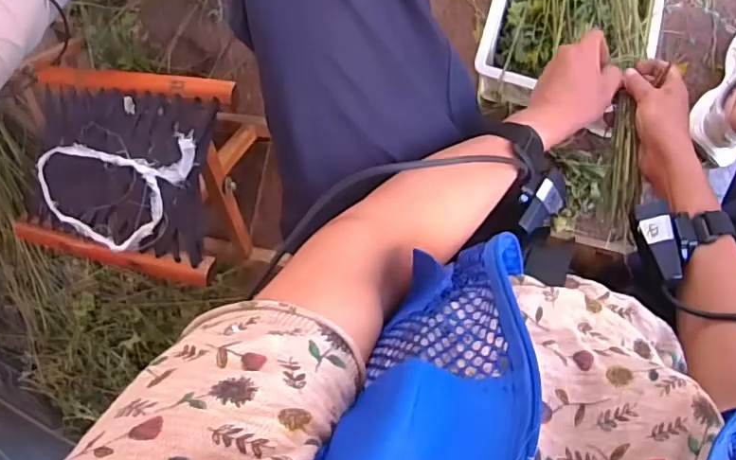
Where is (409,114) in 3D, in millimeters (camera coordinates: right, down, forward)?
(33, -91, 455)

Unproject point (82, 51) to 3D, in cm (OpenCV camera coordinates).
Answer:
(-53.5, -32.3, 95.6)

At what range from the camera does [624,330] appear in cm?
35.8

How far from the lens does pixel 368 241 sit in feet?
1.248

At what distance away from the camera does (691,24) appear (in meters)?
0.795

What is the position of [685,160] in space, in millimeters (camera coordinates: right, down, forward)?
(283, -46, 458)

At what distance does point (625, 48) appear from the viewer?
560mm

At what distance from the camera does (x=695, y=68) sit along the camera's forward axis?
0.798 metres

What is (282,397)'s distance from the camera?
0.783ft

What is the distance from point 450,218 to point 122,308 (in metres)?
0.695

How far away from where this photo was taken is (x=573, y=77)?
19.93 inches

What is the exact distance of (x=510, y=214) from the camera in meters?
0.480

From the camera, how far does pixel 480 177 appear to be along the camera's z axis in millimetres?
446
